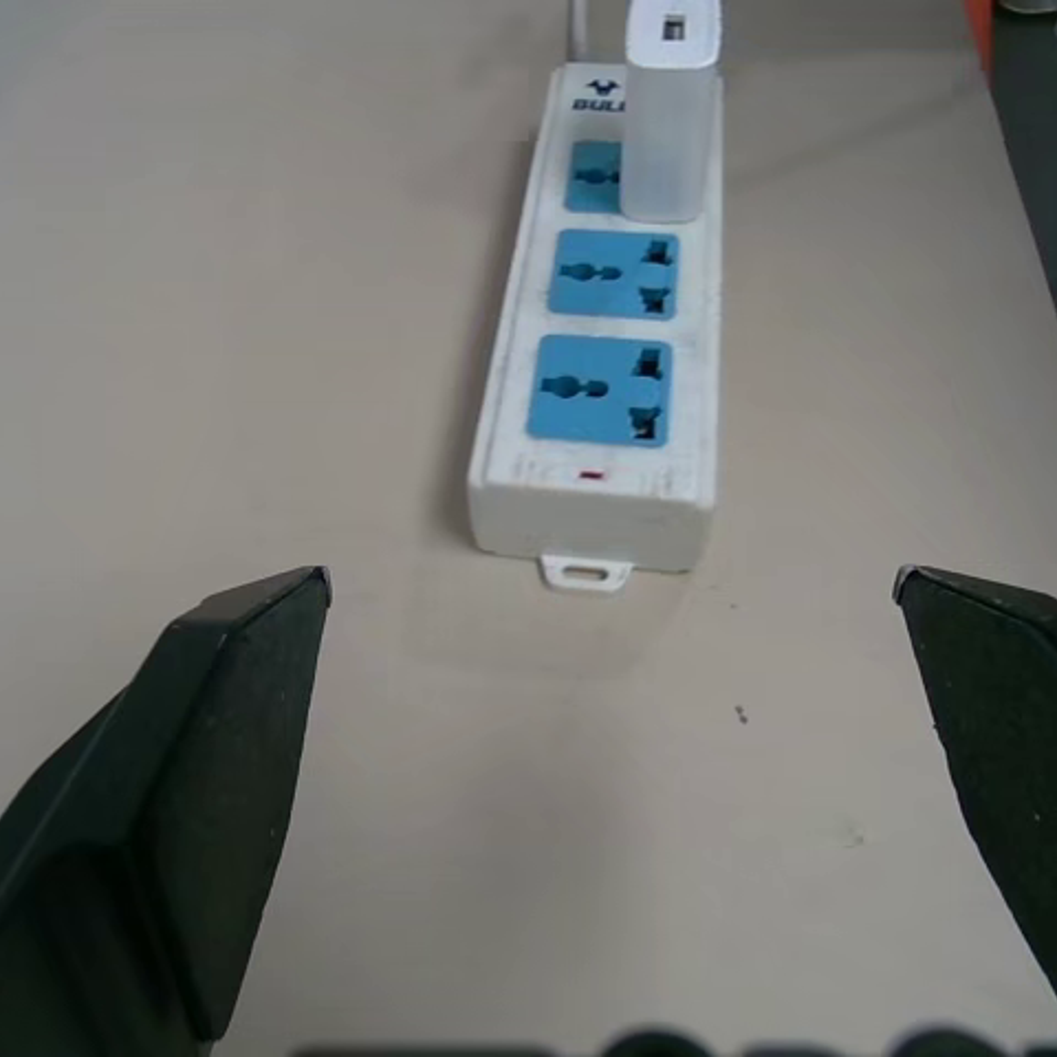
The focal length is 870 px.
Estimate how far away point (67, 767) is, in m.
0.064
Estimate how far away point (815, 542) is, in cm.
21.9
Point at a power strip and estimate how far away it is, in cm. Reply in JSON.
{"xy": [595, 456], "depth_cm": 19.7}
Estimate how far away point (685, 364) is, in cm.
20.8
